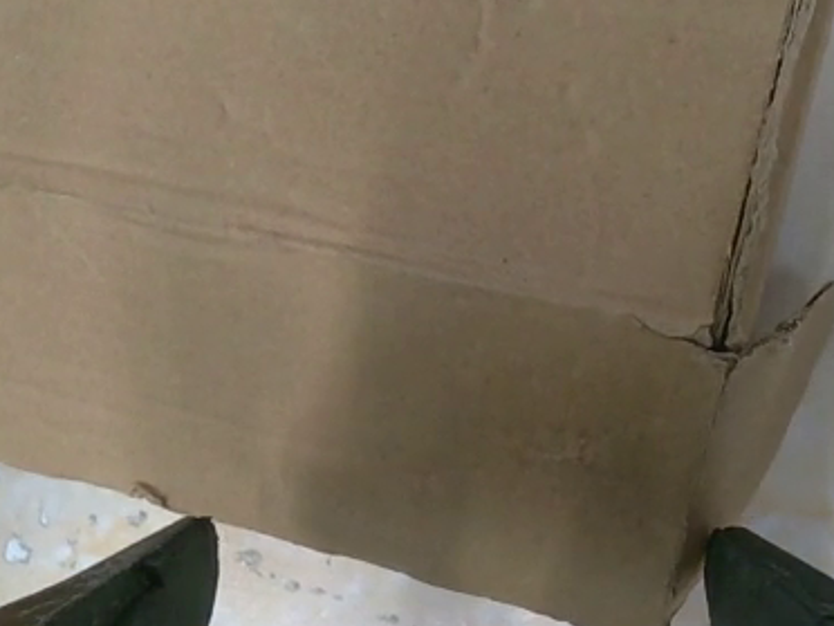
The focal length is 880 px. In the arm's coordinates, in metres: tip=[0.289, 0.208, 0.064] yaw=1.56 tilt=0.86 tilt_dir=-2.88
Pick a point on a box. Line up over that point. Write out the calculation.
Box: pixel (326, 218)
Where the gripper would land: (458, 548)
Offset right in the image ≈ -0.019 m
Offset up in the image ≈ 0.055 m
Image right, in the arm's axes = (cos(yaw), sin(yaw)) = (cos(1.56), sin(1.56)) = (0.011, 1.000)
Image up, in the arm's axes = (-sin(yaw), cos(yaw)) = (-1.000, 0.011)
Move = offset right × image right + offset up × image up = -0.019 × (0.011, 1.000) + 0.055 × (-1.000, 0.011) = (-0.055, -0.018) m
Target = tip + move = (0.289, 0.208) + (-0.055, -0.018) = (0.234, 0.190) m
Distance to move = √((-0.055)² + (-0.018)²) = 0.058 m
Lined up before the move (within 0.02 m)? 0.058 ≥ 0.02, so no
